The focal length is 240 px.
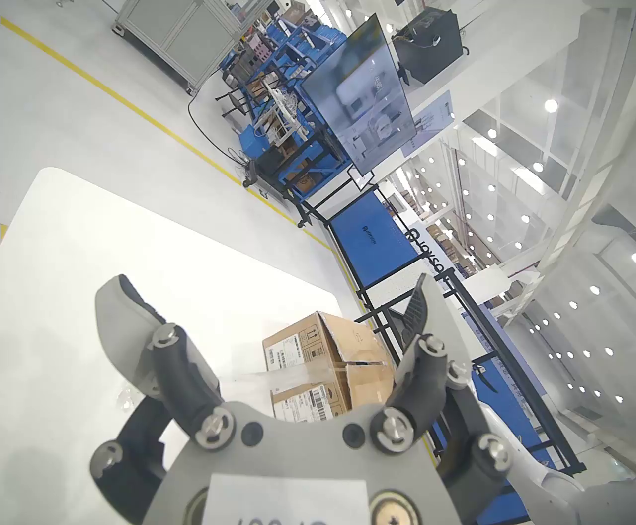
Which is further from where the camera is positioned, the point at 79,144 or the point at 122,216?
the point at 79,144

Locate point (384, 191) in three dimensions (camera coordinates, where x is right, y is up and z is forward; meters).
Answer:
(1.446, 1.363, 4.260)

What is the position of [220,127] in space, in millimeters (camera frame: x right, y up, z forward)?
(-1054, 1768, 2950)

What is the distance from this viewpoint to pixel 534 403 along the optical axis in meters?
0.752

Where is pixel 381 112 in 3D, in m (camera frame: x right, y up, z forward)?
(0.834, 1.655, 2.494)

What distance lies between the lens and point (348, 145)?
2.672 metres

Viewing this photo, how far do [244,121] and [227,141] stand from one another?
114.3 cm

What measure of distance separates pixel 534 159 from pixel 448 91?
256.0 centimetres

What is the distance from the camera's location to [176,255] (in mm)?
483

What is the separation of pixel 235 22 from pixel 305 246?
2491 millimetres

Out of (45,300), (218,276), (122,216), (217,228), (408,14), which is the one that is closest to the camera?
(45,300)

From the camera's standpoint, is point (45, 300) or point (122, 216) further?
point (122, 216)

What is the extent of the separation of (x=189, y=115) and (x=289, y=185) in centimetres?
135.0

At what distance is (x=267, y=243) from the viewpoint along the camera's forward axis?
225.1cm

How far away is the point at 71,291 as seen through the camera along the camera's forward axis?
0.309m

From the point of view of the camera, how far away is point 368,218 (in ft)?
13.370

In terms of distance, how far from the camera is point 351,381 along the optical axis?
16.73 inches

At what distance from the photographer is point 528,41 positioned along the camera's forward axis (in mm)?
2757

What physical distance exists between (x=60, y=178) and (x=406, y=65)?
4319 mm

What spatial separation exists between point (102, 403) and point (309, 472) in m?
0.360

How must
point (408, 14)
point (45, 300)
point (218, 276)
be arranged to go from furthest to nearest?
point (408, 14), point (218, 276), point (45, 300)

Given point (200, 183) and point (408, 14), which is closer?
point (200, 183)

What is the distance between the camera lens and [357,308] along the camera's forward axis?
3269 mm
